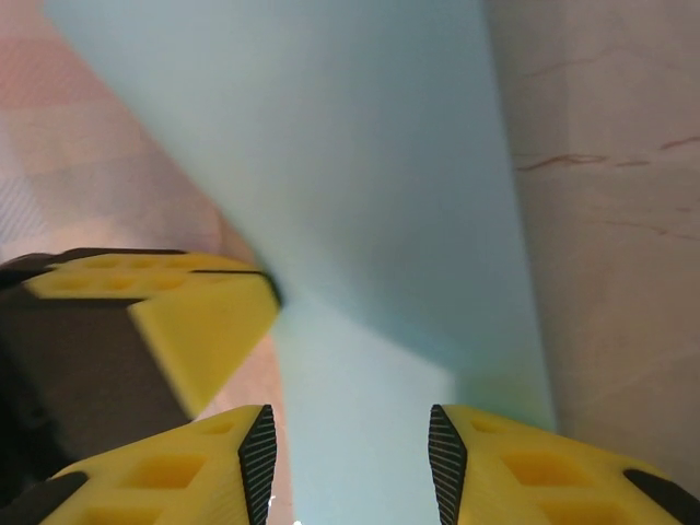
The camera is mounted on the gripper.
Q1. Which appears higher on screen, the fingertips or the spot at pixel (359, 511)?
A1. the fingertips

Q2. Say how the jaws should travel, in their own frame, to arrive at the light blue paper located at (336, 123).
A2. 0.1 in to the left, 2.3 in up, 1.2 in forward

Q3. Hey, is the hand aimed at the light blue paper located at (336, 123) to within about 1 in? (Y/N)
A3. N

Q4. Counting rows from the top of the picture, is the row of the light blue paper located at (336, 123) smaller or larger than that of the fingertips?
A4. smaller

